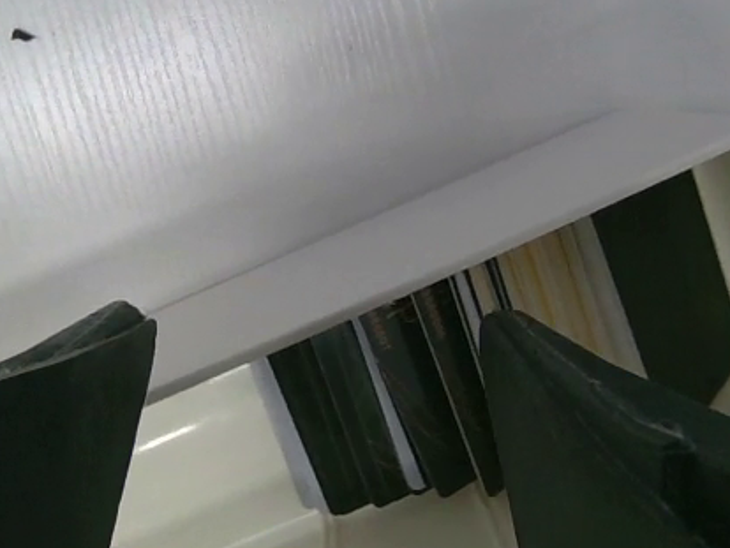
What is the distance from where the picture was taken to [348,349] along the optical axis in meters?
0.237

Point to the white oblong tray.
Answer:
(471,228)

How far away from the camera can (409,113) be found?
0.221 m

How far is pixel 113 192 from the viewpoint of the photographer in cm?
22.0

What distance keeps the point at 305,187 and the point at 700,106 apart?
0.432 feet

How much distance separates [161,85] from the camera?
0.212m

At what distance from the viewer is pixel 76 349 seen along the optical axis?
0.108 metres

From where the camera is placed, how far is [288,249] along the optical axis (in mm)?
230

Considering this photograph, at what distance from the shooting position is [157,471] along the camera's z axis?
24.9cm

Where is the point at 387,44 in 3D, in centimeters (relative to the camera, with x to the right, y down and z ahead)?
(0.7, -7.2, 21.4)

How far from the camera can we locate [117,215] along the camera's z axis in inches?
8.74

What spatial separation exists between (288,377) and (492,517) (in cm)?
8.1

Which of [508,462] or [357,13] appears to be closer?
[508,462]

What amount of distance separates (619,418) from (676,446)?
0.46 inches

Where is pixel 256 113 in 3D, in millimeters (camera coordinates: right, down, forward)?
(-35, -51, 217)

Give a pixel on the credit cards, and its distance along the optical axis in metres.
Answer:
(409, 404), 0.238 metres

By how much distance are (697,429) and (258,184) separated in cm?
16.6

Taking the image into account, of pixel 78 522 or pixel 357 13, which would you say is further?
pixel 357 13

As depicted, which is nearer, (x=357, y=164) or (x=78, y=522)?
(x=78, y=522)
